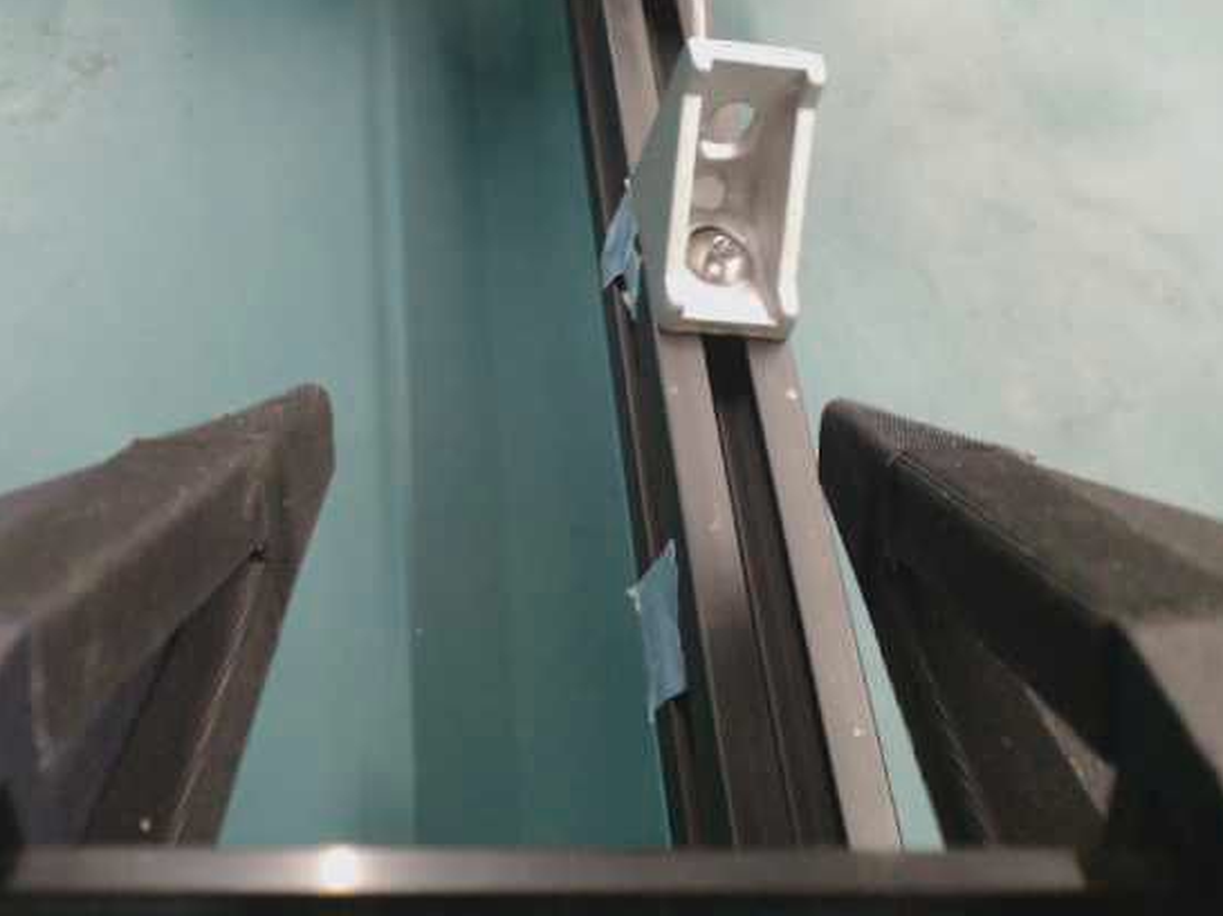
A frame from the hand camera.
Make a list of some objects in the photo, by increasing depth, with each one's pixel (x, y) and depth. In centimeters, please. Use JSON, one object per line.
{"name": "blue tape piece", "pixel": [654, 598], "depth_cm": 17.8}
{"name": "silver metal corner bracket", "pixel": [716, 191], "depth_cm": 20.0}
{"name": "blue tape piece", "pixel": [620, 257], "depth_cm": 20.6}

